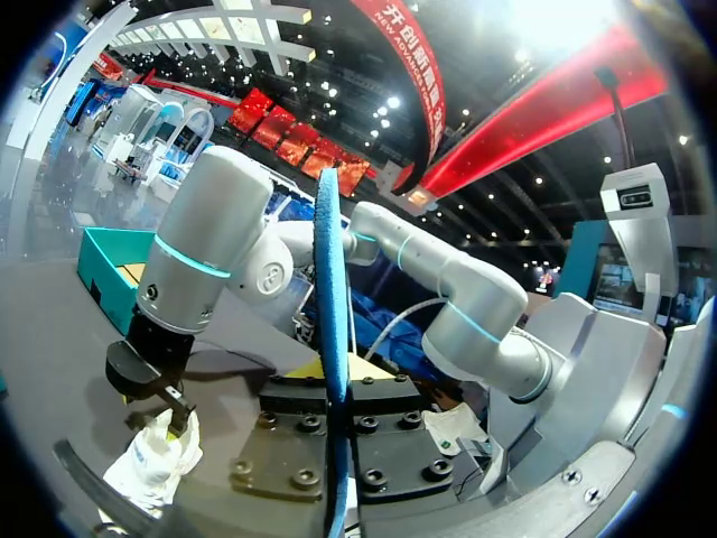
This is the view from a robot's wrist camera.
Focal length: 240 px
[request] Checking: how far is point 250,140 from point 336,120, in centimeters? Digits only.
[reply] 273.8
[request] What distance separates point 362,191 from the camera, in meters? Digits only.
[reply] 7.106
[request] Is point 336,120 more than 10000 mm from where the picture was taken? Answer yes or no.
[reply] no
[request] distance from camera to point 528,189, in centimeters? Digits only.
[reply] 472.4
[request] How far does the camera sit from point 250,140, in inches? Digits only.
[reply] 240.9
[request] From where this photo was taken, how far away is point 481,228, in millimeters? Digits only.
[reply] 7476
